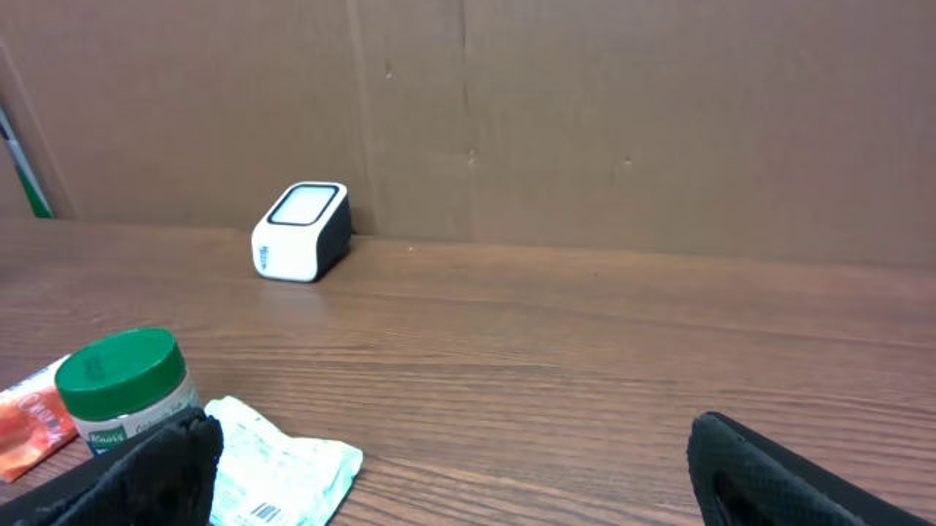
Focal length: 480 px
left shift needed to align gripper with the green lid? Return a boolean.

True

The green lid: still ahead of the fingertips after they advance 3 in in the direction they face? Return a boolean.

True

